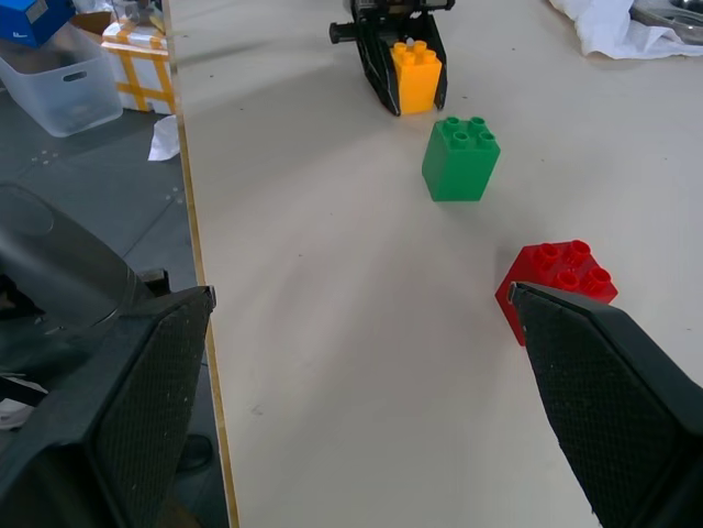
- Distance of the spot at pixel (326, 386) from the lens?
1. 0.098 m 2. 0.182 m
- 2
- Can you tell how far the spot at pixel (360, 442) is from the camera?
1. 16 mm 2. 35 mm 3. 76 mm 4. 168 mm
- 4
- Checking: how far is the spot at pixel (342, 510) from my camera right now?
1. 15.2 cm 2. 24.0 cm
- 1
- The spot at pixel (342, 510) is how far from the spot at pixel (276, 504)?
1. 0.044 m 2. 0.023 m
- 2
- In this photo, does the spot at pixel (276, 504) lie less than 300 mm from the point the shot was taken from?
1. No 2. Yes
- 2
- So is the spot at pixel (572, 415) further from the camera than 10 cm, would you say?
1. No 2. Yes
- 1
